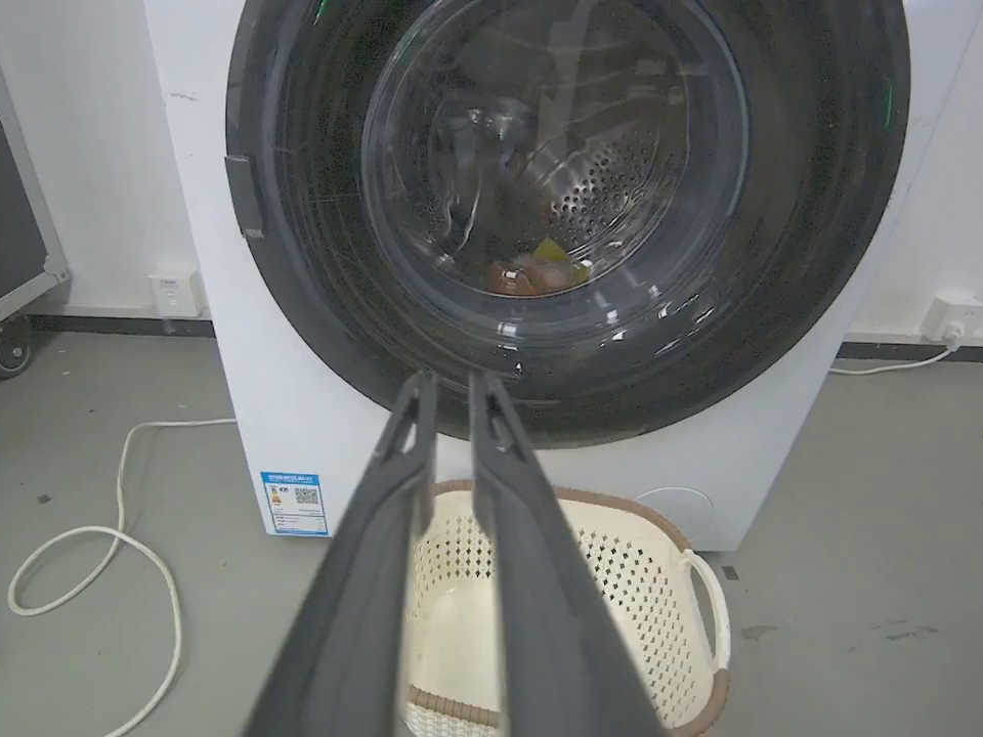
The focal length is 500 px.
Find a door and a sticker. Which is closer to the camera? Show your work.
Door: pixel (565, 154), depth ≈ 43.2 cm
Sticker: pixel (296, 502), depth ≈ 60.9 cm
Compare the depths: 43.2 < 60.9
Answer: door
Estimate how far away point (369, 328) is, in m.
0.44
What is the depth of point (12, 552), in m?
0.65
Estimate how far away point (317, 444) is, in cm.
55.9
